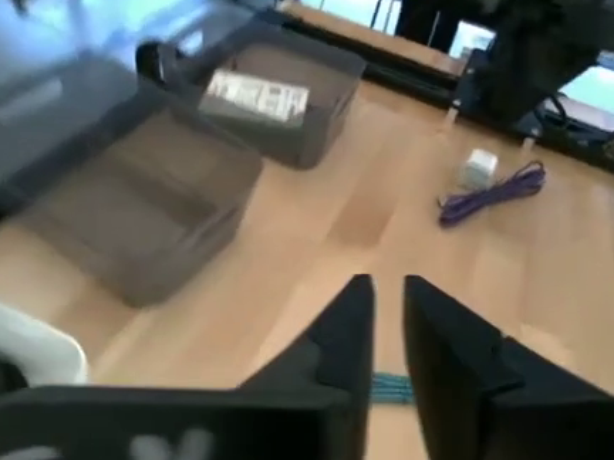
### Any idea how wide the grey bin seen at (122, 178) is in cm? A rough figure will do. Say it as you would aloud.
twenty centimetres

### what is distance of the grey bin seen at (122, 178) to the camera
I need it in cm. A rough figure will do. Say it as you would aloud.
forty-three centimetres

